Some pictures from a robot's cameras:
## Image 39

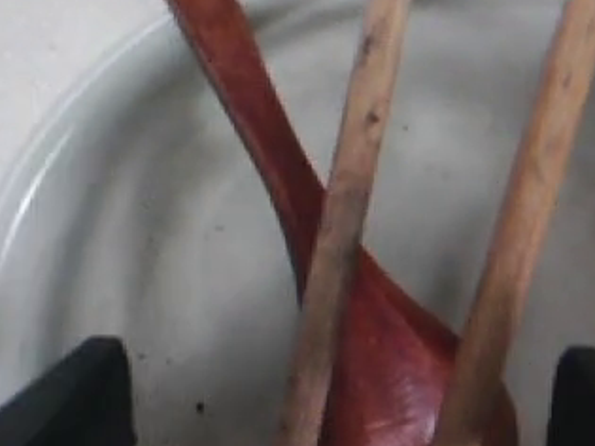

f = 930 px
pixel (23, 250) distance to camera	14.0 centimeters
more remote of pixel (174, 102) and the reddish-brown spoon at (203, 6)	pixel (174, 102)
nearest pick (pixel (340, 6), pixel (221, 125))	pixel (340, 6)
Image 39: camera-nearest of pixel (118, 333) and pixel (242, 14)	pixel (242, 14)
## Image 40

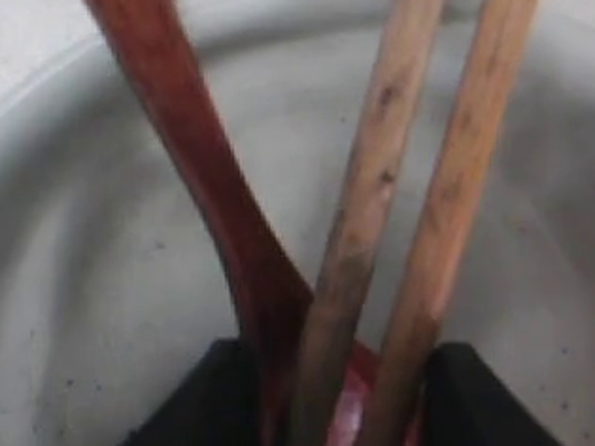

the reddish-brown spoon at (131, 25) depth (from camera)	10.8 centimeters
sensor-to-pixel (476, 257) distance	16.9 centimeters
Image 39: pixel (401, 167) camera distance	18.1 centimeters
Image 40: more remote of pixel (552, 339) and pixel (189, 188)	pixel (552, 339)
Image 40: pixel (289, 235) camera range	16.9 centimeters
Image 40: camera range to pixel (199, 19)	11.5 centimeters
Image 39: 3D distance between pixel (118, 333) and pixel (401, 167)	6.2 centimeters
